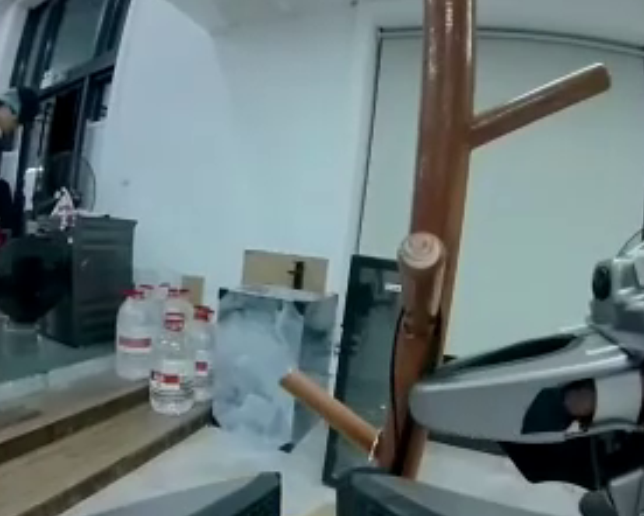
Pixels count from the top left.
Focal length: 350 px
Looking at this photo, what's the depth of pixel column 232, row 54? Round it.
239 centimeters
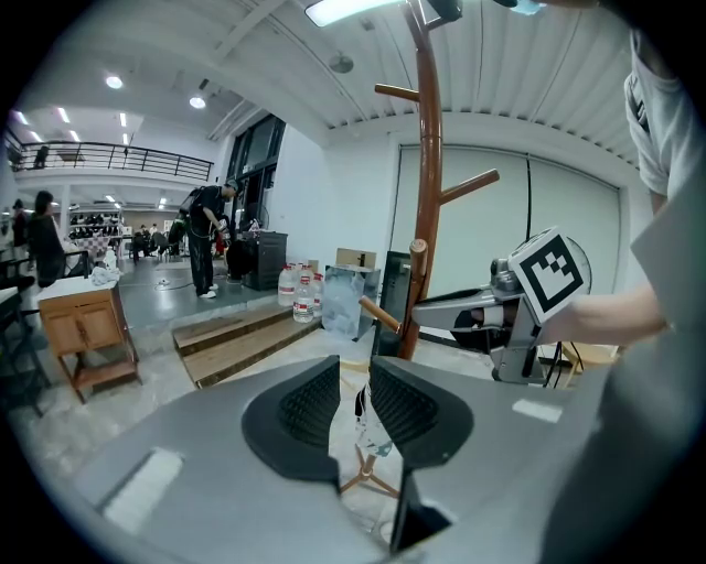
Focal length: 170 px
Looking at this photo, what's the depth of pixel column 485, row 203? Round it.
158 centimeters
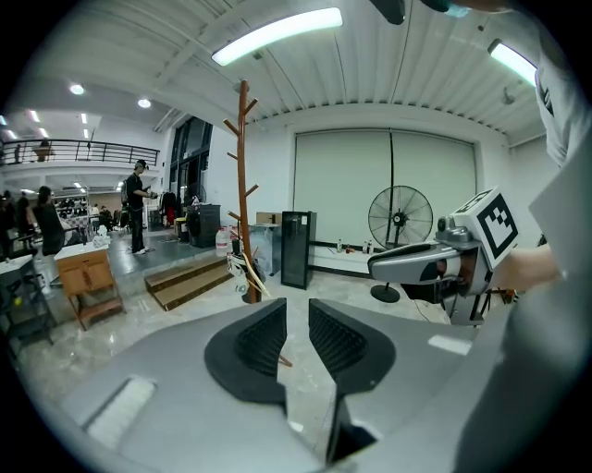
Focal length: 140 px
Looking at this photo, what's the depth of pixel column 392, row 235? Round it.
155 centimeters
